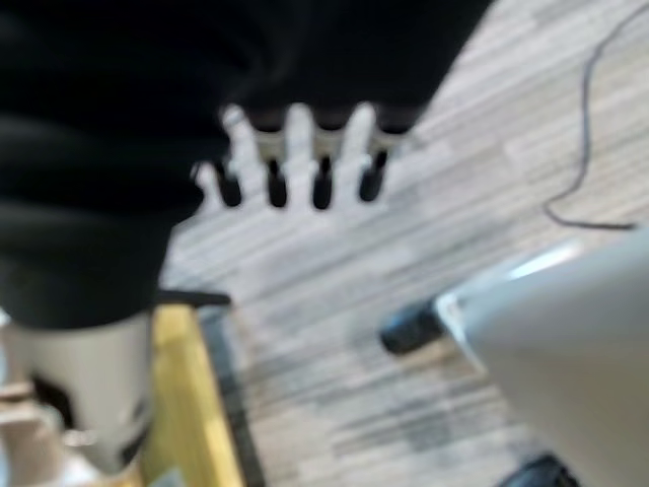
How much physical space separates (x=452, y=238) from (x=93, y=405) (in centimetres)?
56.9

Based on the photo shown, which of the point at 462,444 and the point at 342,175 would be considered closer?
the point at 462,444

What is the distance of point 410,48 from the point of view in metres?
0.084

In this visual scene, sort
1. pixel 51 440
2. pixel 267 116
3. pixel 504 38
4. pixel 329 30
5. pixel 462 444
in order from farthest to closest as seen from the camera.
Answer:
pixel 504 38 → pixel 462 444 → pixel 51 440 → pixel 267 116 → pixel 329 30

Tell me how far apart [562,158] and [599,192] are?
0.076m

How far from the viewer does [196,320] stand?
1.918 ft

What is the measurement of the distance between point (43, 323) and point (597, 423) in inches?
6.96

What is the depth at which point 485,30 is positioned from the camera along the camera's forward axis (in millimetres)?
596

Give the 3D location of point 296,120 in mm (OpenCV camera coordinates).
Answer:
(-27, -296, 684)

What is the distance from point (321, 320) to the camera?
60.8 centimetres

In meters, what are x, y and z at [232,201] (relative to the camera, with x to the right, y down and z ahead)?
(-0.036, -0.027, 0.150)

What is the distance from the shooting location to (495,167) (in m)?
0.553

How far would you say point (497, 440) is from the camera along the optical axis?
50.1 cm

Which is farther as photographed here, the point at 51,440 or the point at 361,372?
the point at 361,372

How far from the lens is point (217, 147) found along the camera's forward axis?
0.065m

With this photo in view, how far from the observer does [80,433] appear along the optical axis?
0.087 meters

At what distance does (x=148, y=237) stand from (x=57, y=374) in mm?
42

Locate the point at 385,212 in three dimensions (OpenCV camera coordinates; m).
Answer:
(0.144, -0.087, 0.600)

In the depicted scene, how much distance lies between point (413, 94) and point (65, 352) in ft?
0.364

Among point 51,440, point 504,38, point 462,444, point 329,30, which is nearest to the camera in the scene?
point 329,30

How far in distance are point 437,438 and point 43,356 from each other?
0.595 metres

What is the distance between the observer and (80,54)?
0.044 metres
